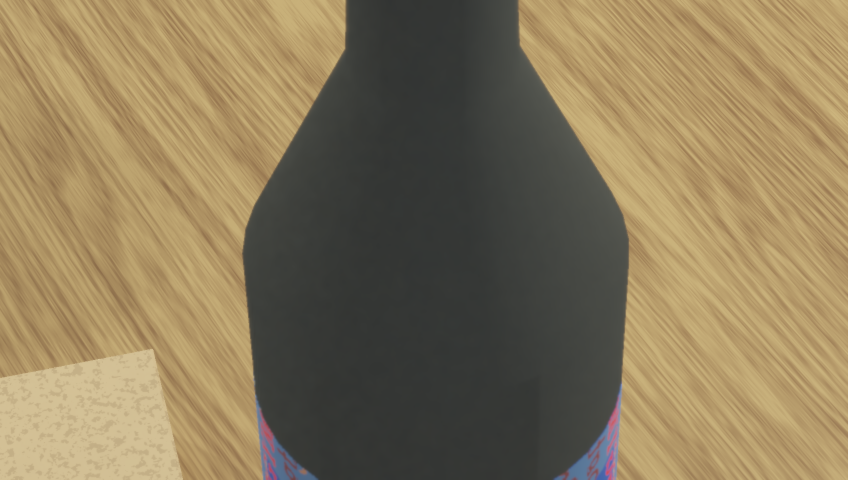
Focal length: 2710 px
Point <202, 332> to point <52, 377>, how far (mm)? Reply in plain English. -> A straight line from point <202, 332> to point <52, 377> would be 66 millimeters long.
Quick check: how far is point <249, 189> from point <684, 57> (mm)? Reply in plain English. -> As the crow flies, point <249, 189> to point <684, 57> is 143 millimeters.
Tell me how far into the scene point <202, 332> sits, measured from the camera. I need it in mm. Reply in plain English. -> Looking through the camera, point <202, 332> is about 763 millimeters away.
Tell which is farther away: point <684, 57> or point <52, 377>. Reply in plain English. -> Ranking point <684, 57> and point <52, 377> by depth, the farther comes out as point <684, 57>.
How far away does point <249, 189> sit from the point where this was shot (mm)? Reply in plain English. -> The distance between the lens and point <249, 189> is 800 millimeters.
How far into the scene is point <634, 338>, counting from the camera (mm)? Reply in plain English. -> The depth of point <634, 338> is 759 millimeters.
From this vantage point, how far off is point <70, 384> (mm)? Reply in plain English. -> In camera coordinates, point <70, 384> has a depth of 706 millimeters.
For this image, determine the depth of point <70, 451>. I need it in mm. Reply in plain English. -> The range from the camera to point <70, 451> is 691 millimeters.
